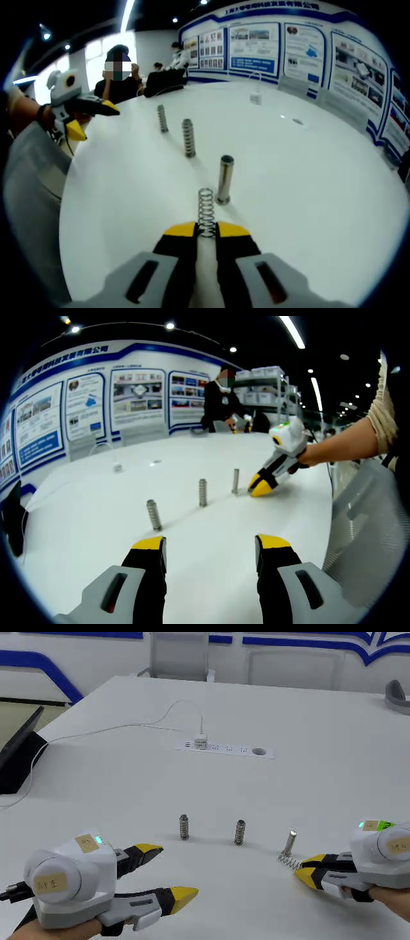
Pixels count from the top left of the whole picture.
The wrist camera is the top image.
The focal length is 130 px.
For the spring at 205,210, the width is 1.7 cm.
